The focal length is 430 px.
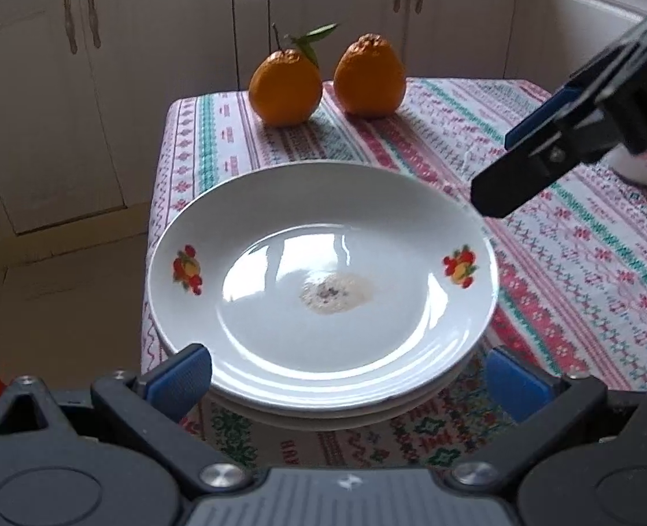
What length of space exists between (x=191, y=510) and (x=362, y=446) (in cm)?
14.6

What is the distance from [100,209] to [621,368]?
3.998 feet

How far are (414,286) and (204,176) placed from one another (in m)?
0.219

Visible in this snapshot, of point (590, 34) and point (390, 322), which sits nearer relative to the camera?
point (390, 322)

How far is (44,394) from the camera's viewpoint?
0.079m

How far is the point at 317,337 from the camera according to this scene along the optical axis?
207 millimetres

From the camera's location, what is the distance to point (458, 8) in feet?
3.363

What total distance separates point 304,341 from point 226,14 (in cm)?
94.7

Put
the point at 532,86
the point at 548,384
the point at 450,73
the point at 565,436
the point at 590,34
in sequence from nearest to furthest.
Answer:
the point at 565,436 → the point at 548,384 → the point at 532,86 → the point at 590,34 → the point at 450,73

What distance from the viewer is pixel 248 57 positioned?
3.198 ft

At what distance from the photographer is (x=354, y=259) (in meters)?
0.244

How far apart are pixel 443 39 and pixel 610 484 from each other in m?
1.265

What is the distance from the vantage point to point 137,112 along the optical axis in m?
0.967

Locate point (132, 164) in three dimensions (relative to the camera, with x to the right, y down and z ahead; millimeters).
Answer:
(-511, -257, 1050)

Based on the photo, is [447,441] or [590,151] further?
[447,441]

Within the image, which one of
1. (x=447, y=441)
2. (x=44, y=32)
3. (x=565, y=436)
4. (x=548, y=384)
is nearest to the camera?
(x=565, y=436)

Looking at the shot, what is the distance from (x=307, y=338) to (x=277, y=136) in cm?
27.8

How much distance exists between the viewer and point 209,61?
948mm

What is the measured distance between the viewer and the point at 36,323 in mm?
949

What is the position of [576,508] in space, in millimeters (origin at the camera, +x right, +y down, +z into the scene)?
(36, 36, 47)

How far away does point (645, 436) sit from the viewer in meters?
0.058

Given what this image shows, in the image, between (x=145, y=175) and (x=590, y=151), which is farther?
(x=145, y=175)

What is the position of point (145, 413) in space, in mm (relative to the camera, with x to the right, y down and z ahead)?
(-36, 30, 77)
